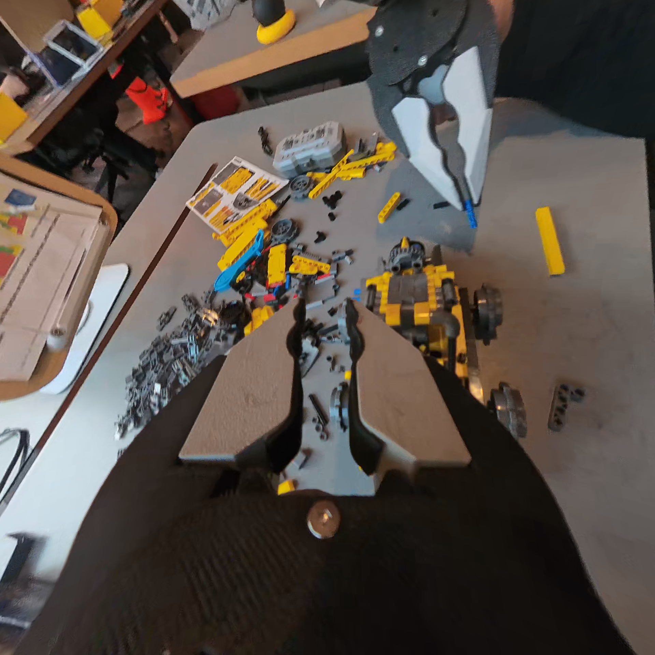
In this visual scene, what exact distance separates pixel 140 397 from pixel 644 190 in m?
0.535

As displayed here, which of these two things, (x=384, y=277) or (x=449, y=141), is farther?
(x=449, y=141)

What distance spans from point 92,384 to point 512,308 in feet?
1.671

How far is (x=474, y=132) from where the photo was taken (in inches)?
8.08

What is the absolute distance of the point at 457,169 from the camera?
310 mm

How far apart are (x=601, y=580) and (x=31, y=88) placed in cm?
252.3

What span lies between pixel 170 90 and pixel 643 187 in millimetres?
2608

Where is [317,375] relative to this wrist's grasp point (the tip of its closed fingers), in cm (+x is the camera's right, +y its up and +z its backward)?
(-1.0, -6.1, -11.4)

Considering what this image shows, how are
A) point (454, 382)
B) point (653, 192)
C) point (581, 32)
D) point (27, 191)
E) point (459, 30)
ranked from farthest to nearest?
1. point (653, 192)
2. point (27, 191)
3. point (581, 32)
4. point (459, 30)
5. point (454, 382)

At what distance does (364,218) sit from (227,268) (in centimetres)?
19.1

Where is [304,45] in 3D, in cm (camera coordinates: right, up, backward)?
(-3.8, 45.4, -44.2)

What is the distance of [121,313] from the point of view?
42.8 cm

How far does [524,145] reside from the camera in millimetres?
292

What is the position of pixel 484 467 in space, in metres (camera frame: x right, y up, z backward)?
(0.035, -0.031, -0.062)

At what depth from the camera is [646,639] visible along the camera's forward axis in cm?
13.9

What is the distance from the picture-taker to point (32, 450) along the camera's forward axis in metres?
0.366

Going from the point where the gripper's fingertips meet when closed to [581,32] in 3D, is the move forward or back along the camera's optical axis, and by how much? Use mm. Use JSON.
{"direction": "forward", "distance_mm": 75}

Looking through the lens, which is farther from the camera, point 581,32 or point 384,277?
point 581,32

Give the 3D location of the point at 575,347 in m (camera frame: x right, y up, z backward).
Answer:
(0.182, -0.015, -0.202)

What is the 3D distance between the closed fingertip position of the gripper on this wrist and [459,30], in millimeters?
215

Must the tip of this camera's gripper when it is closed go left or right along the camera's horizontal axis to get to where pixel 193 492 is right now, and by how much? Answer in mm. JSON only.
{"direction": "left", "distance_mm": 28}

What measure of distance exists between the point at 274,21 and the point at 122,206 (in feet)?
7.759

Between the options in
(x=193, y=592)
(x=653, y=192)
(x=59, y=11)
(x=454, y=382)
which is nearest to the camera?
(x=193, y=592)

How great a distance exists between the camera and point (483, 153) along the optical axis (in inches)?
8.29

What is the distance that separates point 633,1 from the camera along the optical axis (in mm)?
207

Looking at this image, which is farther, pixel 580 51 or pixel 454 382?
pixel 580 51

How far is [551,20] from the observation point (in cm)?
23.0
